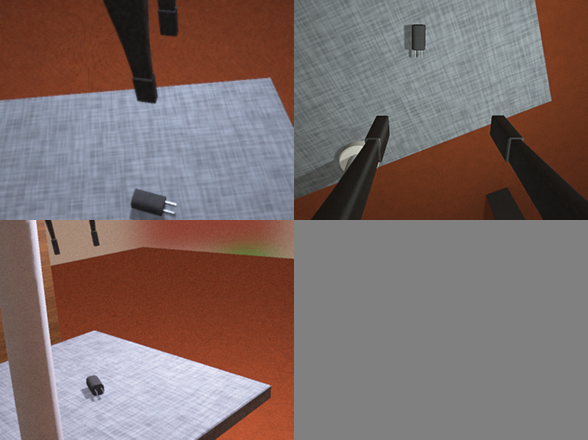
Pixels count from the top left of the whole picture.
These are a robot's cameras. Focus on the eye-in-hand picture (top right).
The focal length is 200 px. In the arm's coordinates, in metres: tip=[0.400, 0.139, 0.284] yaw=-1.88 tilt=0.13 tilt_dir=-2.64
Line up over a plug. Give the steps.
Plug: pixel (418, 38)
Going straight down, the gripper lands at: (416, 45)
Gap right in the picture ≈ 0.005 m
Gap up in the picture ≈ 0.012 m
Picture right, in the arm's axes = (cos(yaw), sin(yaw)) = (cos(-1.88), sin(-1.88)) = (-0.304, -0.953)
Picture up, in the arm's axes = (-sin(yaw), cos(yaw)) = (0.953, -0.304)
Move = gap right × picture right + gap up × picture up = 0.005 × (-0.304, -0.953) + 0.012 × (0.953, -0.304) = (0.010, -0.008) m
Target = tip + move = (0.400, 0.139) + (0.010, -0.008) = (0.410, 0.131) m
Length of the move = √(0.010² + (-0.008)²) = 0.013 m
Lined up before the move (within 0.02 m)? 0.013 < 0.02, so yes
